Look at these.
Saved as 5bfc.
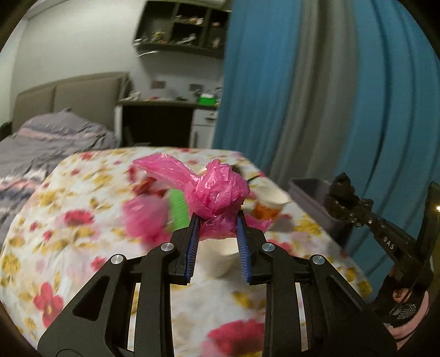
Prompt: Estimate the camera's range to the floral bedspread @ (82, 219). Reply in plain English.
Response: The distance from the camera to the floral bedspread @ (82, 219) is 10.5 inches.

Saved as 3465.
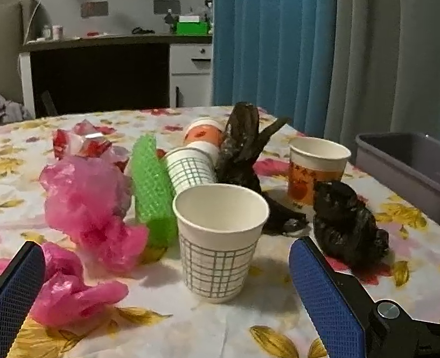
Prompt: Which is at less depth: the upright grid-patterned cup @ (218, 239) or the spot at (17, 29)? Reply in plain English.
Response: Between the spot at (17, 29) and the upright grid-patterned cup @ (218, 239), the nearer to the camera turns out to be the upright grid-patterned cup @ (218, 239).

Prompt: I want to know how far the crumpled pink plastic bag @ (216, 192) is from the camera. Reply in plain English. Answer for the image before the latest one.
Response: The z-distance from the camera to the crumpled pink plastic bag @ (216, 192) is 4.5 inches.

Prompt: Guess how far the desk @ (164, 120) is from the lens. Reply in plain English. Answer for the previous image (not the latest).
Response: The camera depth at the desk @ (164, 120) is 62.1 inches.

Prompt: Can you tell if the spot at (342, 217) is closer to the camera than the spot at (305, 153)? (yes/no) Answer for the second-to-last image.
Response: yes

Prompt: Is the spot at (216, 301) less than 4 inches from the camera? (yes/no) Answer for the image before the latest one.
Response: no

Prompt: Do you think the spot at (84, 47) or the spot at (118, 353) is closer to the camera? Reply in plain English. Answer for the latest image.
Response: Depth-wise, of the spot at (84, 47) and the spot at (118, 353), the nearer is the spot at (118, 353).

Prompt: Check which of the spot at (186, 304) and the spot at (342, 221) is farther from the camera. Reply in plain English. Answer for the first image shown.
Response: From the camera's viewpoint, the farther of the spot at (186, 304) and the spot at (342, 221) is the spot at (342, 221).

